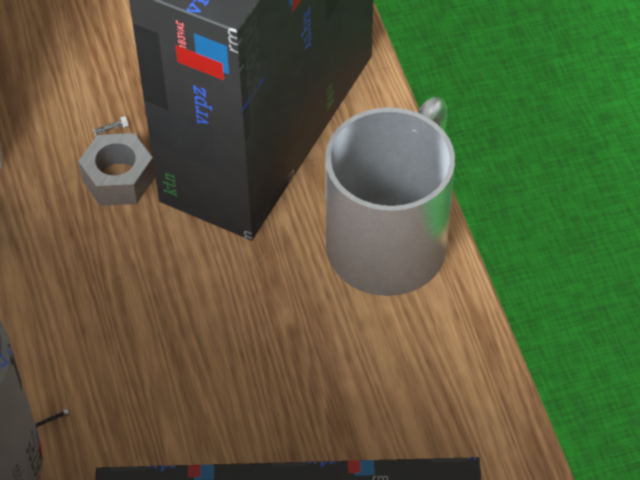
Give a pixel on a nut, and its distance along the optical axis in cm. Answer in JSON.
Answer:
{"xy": [112, 155], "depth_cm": 102.7}

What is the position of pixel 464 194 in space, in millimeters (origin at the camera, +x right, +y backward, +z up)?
(176, -2061, 56)

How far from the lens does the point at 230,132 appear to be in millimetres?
922

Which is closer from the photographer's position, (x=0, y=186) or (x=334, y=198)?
(x=334, y=198)

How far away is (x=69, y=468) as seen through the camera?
0.92 metres

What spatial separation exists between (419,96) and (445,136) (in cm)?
122.0

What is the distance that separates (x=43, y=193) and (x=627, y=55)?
1310 millimetres

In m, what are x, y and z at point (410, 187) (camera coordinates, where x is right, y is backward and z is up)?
(0.054, -1.001, 0.031)

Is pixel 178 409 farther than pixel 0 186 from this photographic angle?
No

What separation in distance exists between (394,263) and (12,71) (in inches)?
11.65

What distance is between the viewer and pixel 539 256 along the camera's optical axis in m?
2.01

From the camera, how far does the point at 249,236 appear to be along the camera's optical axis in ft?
3.27

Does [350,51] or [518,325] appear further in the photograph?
[518,325]

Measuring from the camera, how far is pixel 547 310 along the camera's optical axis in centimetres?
196.4

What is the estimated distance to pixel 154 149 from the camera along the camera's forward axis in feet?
3.19

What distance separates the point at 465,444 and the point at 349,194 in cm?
15.1

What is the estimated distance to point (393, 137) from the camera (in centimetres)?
96.6

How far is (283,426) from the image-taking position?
93.1 cm
